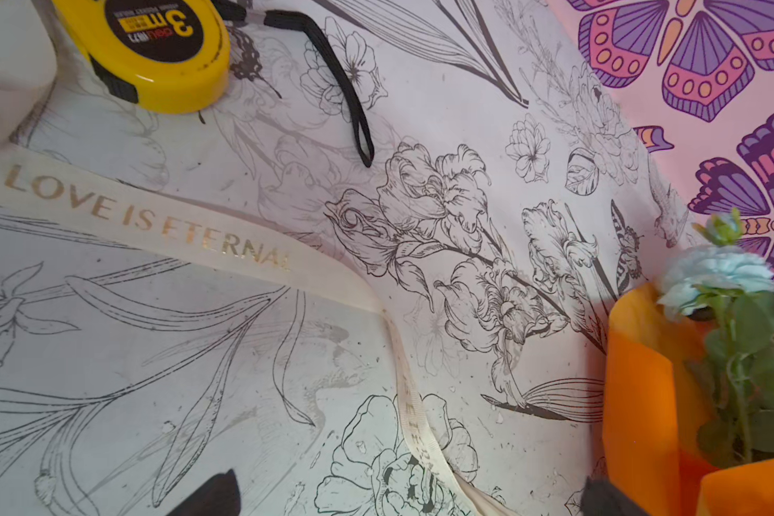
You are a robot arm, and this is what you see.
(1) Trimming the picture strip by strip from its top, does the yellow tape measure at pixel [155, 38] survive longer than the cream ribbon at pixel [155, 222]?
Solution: no
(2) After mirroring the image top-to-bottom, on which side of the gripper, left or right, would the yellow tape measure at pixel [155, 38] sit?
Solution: left
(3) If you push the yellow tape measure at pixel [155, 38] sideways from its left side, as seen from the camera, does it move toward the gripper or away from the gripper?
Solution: toward the gripper
